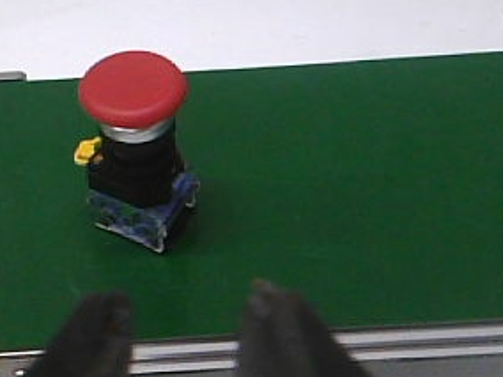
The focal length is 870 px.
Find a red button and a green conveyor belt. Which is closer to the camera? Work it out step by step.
Red button: pixel (137, 89), depth ≈ 30.7 cm
Green conveyor belt: pixel (498, 186), depth ≈ 36.5 cm
Depths: 30.7 < 36.5
Closer to the camera: red button
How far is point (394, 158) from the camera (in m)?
0.379
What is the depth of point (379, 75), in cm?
41.6
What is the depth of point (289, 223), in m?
0.355
